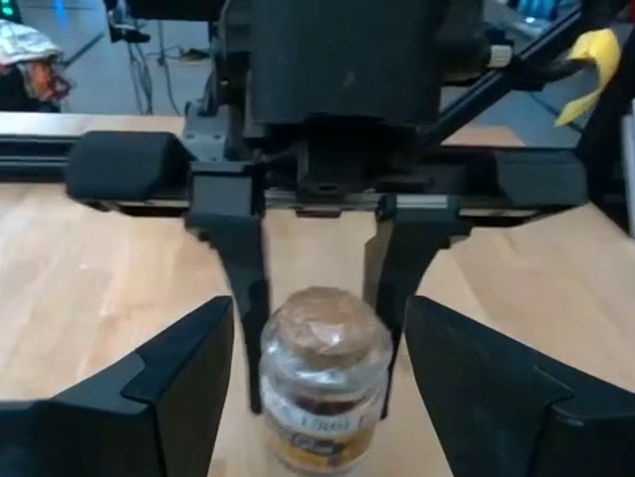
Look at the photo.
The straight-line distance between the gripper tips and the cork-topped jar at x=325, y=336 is 22 millimetres.
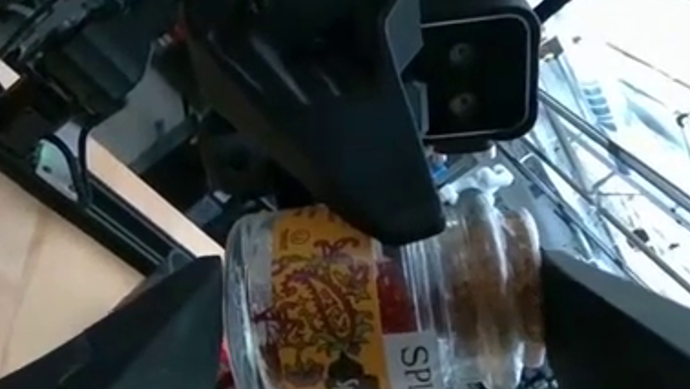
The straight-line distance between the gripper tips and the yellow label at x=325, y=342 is 16 millimetres.
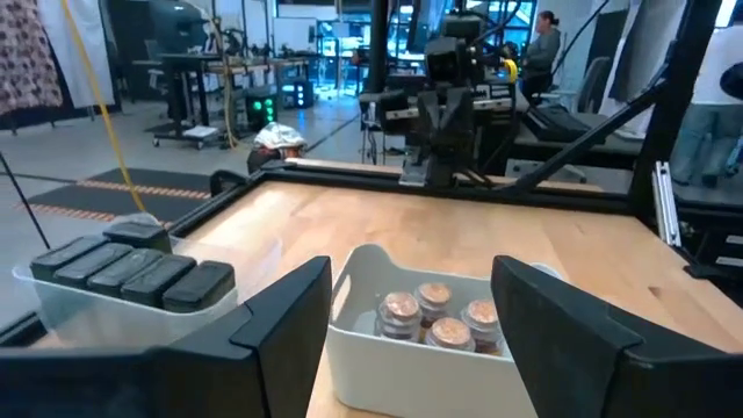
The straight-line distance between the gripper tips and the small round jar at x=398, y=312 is 219 millimetres.
